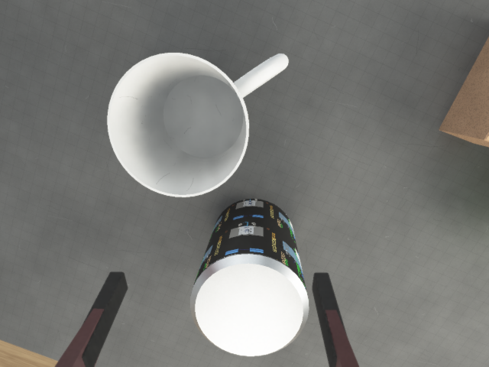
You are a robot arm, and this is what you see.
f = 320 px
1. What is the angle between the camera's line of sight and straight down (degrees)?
approx. 16°
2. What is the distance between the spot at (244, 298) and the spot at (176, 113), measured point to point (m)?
approx. 0.161 meters
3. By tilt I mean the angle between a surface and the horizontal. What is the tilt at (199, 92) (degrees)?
approx. 0°
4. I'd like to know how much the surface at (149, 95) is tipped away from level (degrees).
approx. 85°
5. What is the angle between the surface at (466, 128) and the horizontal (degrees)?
approx. 90°
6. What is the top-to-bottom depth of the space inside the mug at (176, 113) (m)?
approx. 0.085 meters
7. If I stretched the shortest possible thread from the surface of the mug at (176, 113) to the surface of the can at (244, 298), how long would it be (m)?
approx. 0.037 meters
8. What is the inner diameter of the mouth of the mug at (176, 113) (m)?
approx. 0.082 meters
